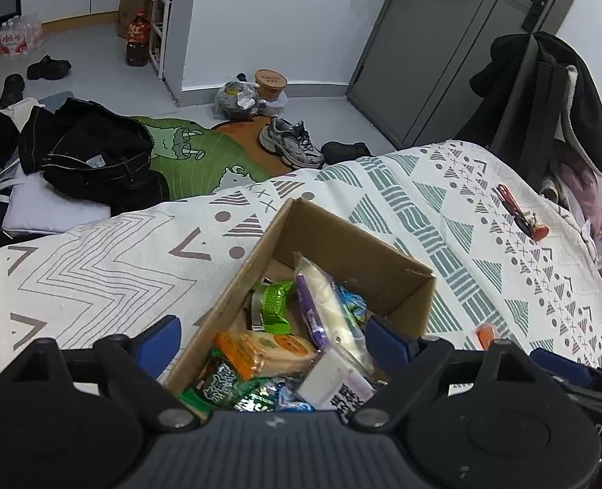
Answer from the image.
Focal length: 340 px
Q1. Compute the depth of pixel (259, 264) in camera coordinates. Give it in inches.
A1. Approximately 12 inches.

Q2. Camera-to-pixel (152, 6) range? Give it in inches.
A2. Approximately 45 inches.

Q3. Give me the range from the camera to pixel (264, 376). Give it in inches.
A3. Approximately 10 inches.

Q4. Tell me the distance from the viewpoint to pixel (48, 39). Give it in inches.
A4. Approximately 52 inches.

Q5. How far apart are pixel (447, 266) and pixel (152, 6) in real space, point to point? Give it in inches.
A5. Approximately 62 inches.

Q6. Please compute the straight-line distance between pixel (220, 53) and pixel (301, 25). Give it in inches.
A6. Approximately 15 inches.

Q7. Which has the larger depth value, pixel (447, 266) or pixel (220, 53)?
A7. Pixel (220, 53).

